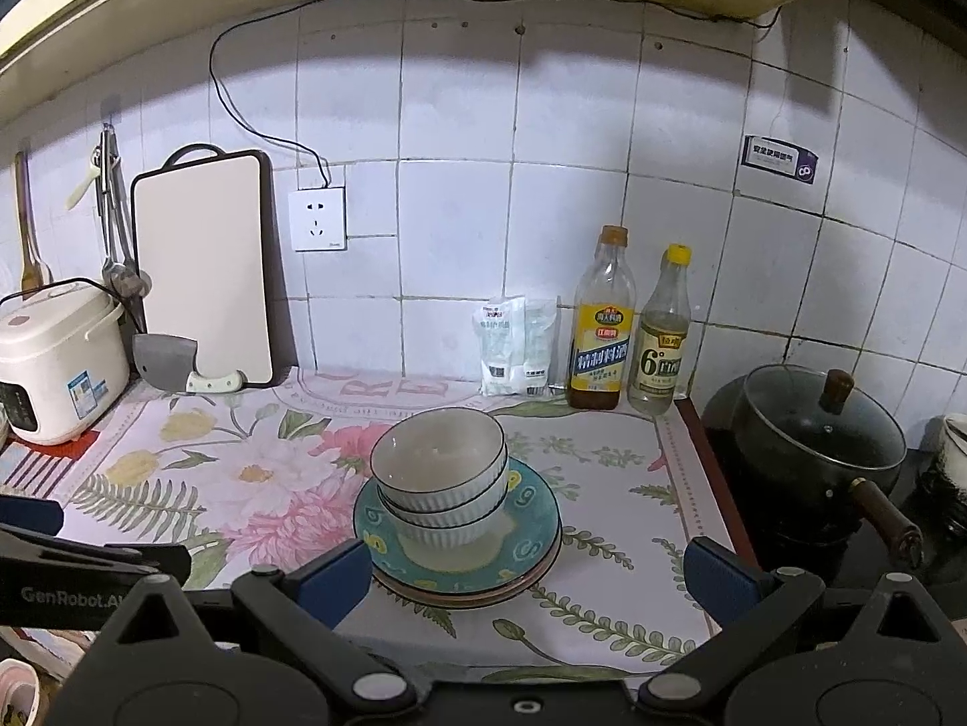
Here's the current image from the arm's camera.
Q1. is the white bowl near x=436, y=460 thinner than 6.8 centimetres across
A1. No.

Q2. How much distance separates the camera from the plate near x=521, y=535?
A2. The depth is 48.3 centimetres.

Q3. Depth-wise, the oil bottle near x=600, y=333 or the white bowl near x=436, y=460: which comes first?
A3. the white bowl

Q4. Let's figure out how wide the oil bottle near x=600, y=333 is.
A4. Around 7.7 centimetres, I'd say.

